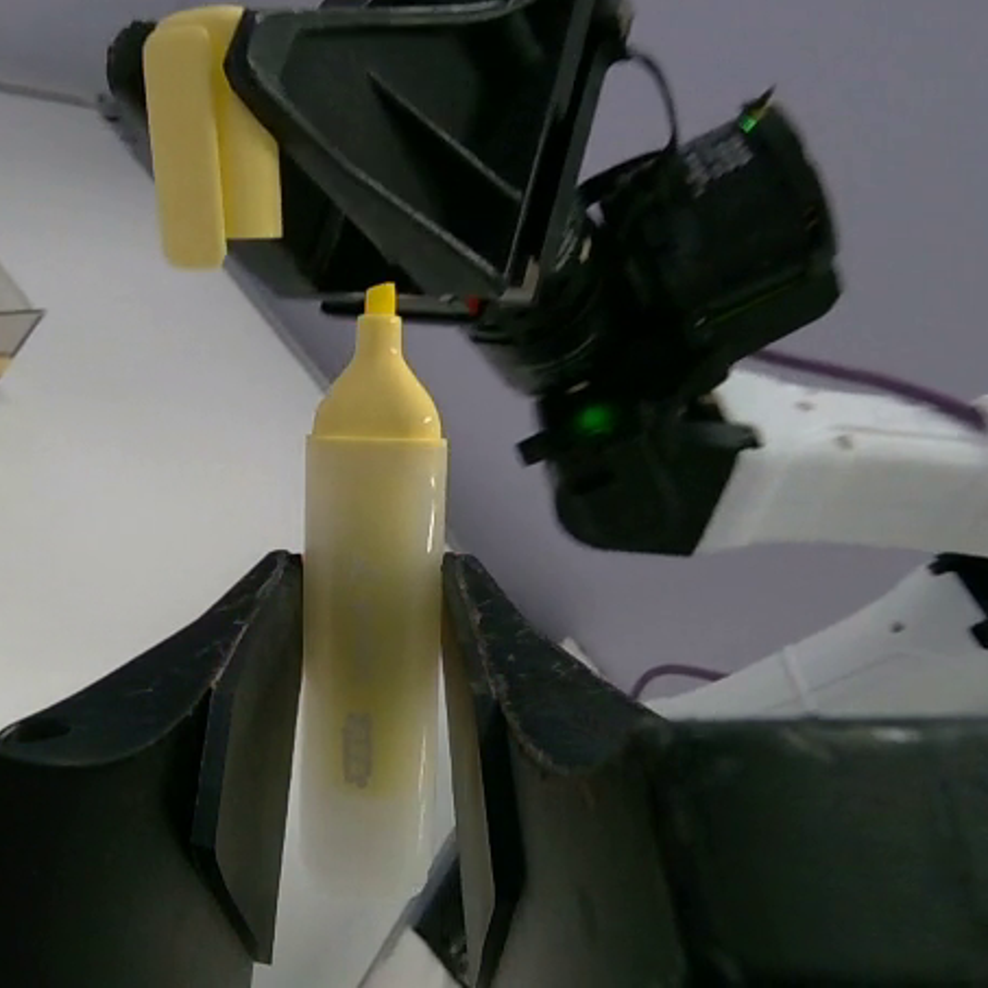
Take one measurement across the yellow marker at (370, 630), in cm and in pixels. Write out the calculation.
True size ≈ 10.3 cm
Edges: (362, 892), (382, 286)
Size in the image = √((382 − 362)² + (892 − 286)²) = 606 px
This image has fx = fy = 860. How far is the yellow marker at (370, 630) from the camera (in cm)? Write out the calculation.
Distance from the camera = focal length × true size / size in the image = 860 × 10.3 / 606 = 14.6 cm
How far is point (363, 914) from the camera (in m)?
0.479
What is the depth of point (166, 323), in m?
0.697
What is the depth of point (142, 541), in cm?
53.5
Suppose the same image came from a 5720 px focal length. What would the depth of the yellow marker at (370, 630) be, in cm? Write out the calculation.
Distance from the camera = focal length × true size / size in the image = 5720 × 10.3 / 606 = 97.2 cm
